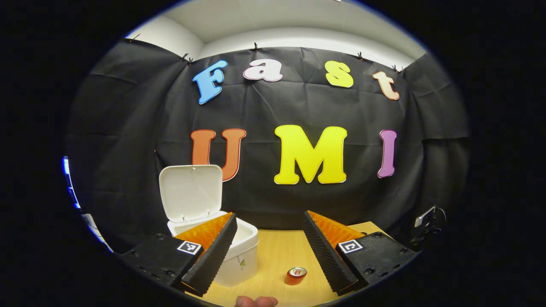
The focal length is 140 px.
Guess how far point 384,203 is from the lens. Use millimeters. 554 mm
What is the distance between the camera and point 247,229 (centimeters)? 32.0 cm
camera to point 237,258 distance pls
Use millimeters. 222 mm
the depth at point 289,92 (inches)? 24.8 in
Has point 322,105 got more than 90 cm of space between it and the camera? No
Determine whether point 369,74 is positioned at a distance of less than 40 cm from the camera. No
